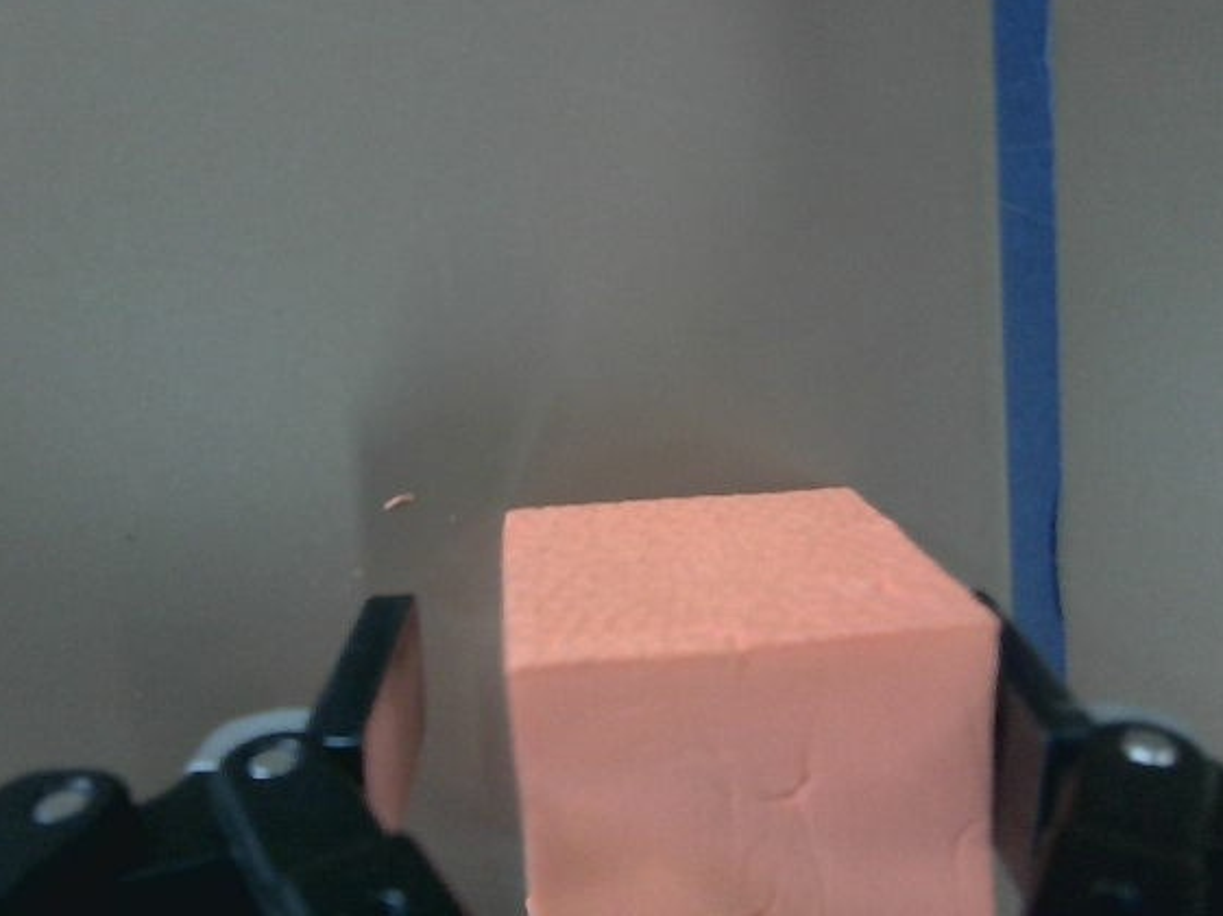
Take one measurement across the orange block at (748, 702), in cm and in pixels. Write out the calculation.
Physical size ≈ 5.8 cm
Edge pixels: (509, 702), (993, 702)
Size in pixels = 993 - 509 = 484 px
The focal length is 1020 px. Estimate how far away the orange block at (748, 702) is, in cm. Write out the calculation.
Distance from the camera = focal length * physical size / size in pixels = 1020 * 5.8 / 484 = 12.2 cm
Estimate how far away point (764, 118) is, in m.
0.167
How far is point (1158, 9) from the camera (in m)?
0.169
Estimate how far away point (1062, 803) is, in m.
0.102
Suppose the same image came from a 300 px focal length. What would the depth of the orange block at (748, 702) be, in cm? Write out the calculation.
Distance from the camera = focal length * physical size / size in pixels = 300 * 5.8 / 484 = 3.6 cm
